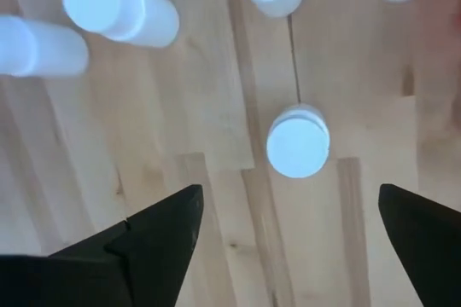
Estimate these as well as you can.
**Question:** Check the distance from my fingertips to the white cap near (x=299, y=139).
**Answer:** 2.2 in.

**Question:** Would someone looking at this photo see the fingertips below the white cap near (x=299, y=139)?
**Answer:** Yes.

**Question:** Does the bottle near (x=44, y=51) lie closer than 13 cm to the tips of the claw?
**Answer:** No.

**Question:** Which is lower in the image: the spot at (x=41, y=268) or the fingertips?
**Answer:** The spot at (x=41, y=268).

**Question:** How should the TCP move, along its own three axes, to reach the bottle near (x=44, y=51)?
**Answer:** Left: 6.8 in / up: 2.1 in / forward: 4.4 in.

